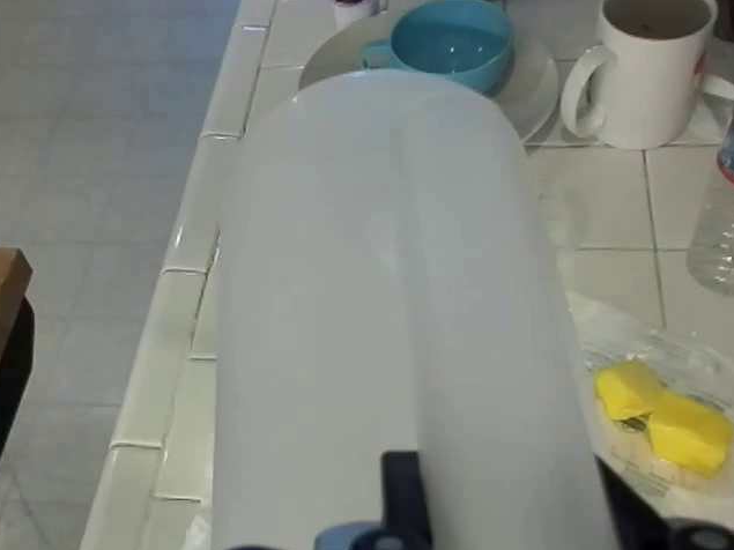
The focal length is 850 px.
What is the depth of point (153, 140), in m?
2.284
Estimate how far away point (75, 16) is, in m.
2.646
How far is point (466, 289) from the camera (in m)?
0.173
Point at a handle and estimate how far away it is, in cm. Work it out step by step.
Pixel: (581, 96)
Endpoints: (577, 136), (594, 46)
Size in pixels = sqrt((594 - 577)**2 + (136 - 46)**2) = 92 px
Actual size ~ 6.8 cm
Distance = focal length * actual size / size in pixels = 850 * 6.8 / 92 = 62.8 cm
